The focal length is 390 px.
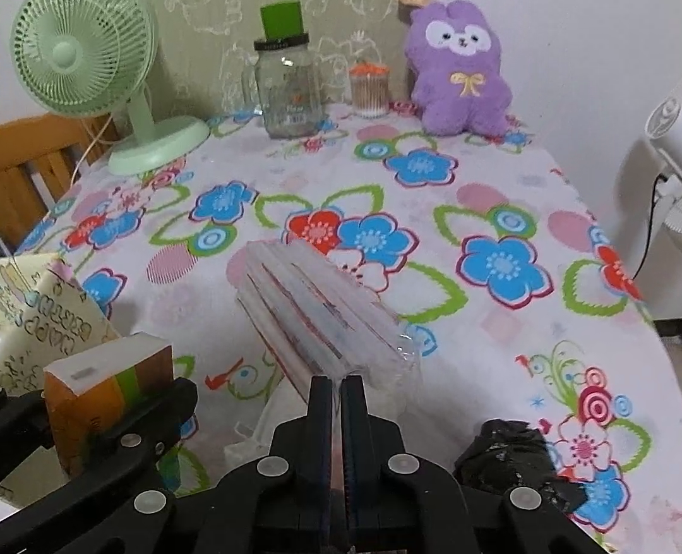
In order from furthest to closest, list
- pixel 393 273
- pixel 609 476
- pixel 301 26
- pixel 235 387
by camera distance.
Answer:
pixel 301 26 → pixel 393 273 → pixel 235 387 → pixel 609 476

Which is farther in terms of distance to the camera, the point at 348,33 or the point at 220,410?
the point at 348,33

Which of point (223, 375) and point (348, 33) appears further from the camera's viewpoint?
point (348, 33)

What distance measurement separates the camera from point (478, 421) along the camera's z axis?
0.676 feet

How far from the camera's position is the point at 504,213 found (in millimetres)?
346

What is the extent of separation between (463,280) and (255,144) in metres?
0.352

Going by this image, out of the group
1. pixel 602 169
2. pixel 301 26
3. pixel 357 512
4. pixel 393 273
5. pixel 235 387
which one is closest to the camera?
pixel 357 512

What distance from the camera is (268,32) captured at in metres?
0.411

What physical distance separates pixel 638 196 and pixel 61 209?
42.41 inches

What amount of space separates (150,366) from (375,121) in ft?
1.606

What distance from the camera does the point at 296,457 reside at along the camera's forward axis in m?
0.084

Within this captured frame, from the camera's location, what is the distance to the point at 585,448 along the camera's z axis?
0.597ft

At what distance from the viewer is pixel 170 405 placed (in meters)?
0.126

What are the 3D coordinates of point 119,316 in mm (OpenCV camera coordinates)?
(-189, 33, 292)

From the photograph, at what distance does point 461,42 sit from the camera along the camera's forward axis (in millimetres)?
430

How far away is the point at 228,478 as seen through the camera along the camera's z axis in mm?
71

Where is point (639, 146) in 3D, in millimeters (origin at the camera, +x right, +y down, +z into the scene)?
(596, -266, 575)

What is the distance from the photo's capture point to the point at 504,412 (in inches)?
8.19

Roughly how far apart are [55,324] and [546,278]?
35.3 centimetres

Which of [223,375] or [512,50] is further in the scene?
[512,50]

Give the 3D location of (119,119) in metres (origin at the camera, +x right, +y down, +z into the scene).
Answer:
(-0.424, -0.307, 0.617)

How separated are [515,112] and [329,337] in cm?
61.0

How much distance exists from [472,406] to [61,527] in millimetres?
213
